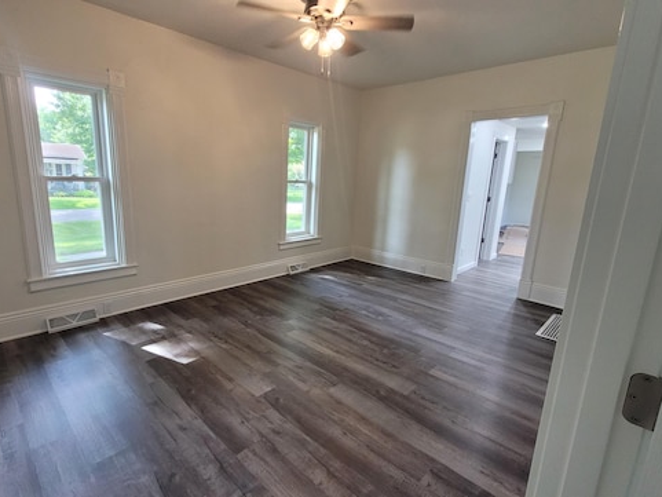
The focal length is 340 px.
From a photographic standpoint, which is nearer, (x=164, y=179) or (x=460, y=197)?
(x=164, y=179)

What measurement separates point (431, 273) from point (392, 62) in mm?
2769

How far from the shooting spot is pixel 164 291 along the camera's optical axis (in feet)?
11.8

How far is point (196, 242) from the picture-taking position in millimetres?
3785

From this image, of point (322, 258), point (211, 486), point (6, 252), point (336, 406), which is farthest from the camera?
point (322, 258)

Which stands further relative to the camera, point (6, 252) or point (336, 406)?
point (6, 252)

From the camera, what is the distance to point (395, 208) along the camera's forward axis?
5230 mm

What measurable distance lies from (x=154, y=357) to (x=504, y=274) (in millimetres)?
4827

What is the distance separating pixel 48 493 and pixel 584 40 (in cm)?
492

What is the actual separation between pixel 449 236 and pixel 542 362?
2.23 m

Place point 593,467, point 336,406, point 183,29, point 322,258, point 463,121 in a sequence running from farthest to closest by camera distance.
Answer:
point 322,258, point 463,121, point 183,29, point 336,406, point 593,467

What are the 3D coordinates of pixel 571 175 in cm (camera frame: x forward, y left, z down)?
(374, -258, -78)

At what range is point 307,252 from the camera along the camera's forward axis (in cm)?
512

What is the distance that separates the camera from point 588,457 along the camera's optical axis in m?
0.61

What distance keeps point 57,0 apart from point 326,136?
3145mm

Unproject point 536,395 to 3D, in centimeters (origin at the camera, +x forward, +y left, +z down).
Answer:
(233, -137, 99)

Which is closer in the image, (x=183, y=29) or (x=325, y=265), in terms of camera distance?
(x=183, y=29)

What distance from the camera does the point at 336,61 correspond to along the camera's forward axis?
396 centimetres

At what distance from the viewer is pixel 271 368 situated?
2500 millimetres

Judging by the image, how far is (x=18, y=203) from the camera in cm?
262

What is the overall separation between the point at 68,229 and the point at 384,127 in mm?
4137

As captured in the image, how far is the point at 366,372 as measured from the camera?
2512 mm

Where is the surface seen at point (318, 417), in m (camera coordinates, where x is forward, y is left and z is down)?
(2.02, 0.07, 0.99)
